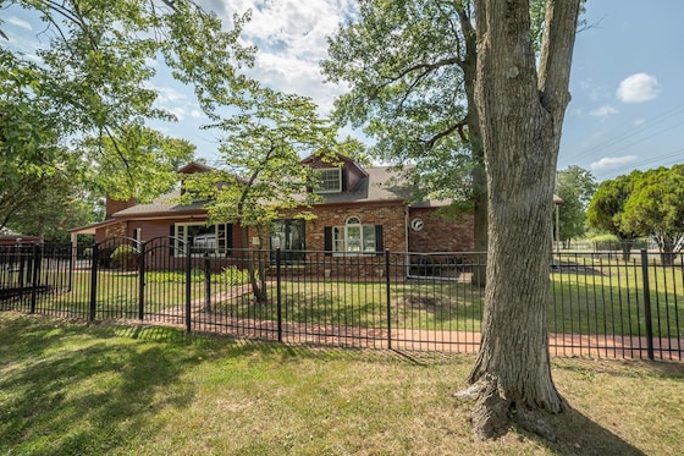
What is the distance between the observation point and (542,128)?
307 centimetres

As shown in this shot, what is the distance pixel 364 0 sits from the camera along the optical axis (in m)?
11.1

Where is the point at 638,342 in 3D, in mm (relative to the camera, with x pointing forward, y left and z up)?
(5253, -4899, -1889)

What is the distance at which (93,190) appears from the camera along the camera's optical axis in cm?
720

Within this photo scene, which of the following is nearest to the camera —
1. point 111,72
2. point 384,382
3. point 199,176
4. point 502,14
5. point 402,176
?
point 502,14

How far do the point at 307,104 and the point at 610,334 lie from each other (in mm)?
7869

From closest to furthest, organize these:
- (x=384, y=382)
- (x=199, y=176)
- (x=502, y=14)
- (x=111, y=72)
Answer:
1. (x=502, y=14)
2. (x=384, y=382)
3. (x=111, y=72)
4. (x=199, y=176)

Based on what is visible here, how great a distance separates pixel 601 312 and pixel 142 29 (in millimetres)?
14718

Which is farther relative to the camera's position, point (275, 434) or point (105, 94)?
point (105, 94)

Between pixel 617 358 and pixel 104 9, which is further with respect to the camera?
pixel 104 9

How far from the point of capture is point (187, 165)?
17205 millimetres

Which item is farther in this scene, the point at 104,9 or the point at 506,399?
the point at 104,9

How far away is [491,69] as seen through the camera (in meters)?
3.13

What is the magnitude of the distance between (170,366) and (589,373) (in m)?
5.93

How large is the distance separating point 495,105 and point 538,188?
917mm

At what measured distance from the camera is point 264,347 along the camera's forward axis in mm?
5662

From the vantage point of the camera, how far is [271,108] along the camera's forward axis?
7.81 m

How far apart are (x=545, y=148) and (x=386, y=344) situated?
399cm

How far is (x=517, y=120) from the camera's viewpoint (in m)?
3.04

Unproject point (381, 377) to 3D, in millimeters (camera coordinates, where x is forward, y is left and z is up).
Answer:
(4391, -544, -1998)

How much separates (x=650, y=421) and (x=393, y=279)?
10.0 m

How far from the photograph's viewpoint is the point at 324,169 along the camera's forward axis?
1449 cm

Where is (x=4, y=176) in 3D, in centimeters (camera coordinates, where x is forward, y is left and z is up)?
(457, 464, 71)
